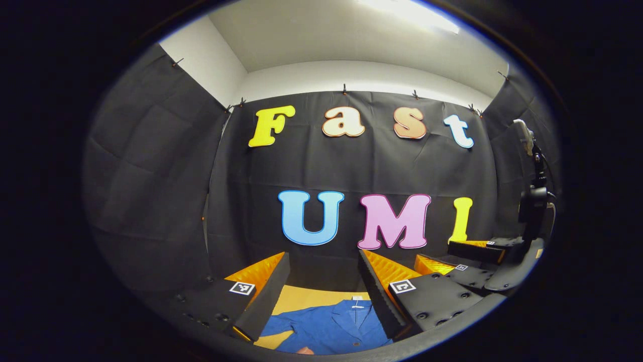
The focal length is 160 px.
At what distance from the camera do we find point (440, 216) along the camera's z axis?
67.3 centimetres

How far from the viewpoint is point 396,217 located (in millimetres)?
726

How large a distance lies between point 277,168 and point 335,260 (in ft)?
2.094

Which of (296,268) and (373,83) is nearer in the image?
(296,268)

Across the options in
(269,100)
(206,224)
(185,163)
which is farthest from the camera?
(269,100)

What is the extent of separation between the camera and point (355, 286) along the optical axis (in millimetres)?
692

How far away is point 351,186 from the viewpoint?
812 mm

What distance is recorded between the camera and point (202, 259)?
698 mm

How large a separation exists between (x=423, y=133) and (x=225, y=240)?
141.3cm

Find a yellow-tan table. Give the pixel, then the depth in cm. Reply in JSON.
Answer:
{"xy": [301, 297], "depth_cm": 62.9}

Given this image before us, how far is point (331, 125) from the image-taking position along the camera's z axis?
2.924 ft

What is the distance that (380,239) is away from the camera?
722mm

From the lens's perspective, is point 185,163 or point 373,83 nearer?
point 185,163

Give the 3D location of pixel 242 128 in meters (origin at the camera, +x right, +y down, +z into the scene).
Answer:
(-0.521, -0.428, 0.929)

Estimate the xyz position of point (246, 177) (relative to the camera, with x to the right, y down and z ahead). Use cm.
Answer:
(-42.8, -5.0, 86.4)

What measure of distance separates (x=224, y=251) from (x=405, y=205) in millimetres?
1088

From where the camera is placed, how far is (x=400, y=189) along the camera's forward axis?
75.2 cm

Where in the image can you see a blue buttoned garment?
(331, 327)

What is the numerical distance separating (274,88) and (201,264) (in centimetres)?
164.1
